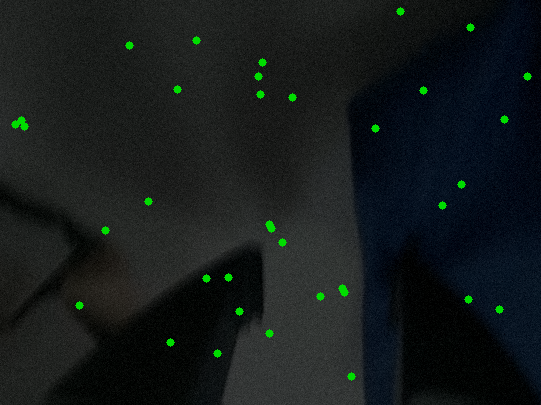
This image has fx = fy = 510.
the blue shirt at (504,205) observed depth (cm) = 12
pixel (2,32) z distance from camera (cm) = 12
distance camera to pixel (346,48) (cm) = 10
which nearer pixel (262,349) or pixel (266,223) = pixel (266,223)
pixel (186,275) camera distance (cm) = 15
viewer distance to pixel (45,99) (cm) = 12
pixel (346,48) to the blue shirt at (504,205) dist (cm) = 5
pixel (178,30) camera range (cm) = 10
